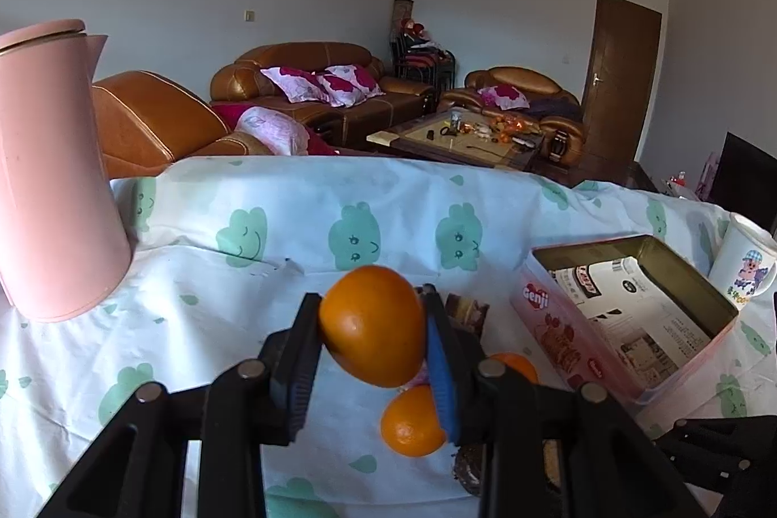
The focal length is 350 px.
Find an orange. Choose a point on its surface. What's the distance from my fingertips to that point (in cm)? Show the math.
Where the fingertips would meet: at (370, 306), depth ≈ 13.1 cm
Orange: at (370, 315), depth ≈ 9.9 cm
Forward = object depth − fingertip depth = 9.9 − 13.1 = -3.2 cm
Right of the fingertips ≈ 0.0 cm
Down from the fingertips ≈ -0.6 cm
Distance = √(forward² + right² + down²) = √((-3.2)² + 0.0² + (-0.6)²) = 3.3 cm
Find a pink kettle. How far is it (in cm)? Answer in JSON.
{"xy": [74, 262], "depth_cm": 19.0}
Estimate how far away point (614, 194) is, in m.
0.340
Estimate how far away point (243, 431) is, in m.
0.055
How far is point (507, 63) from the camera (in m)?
3.826
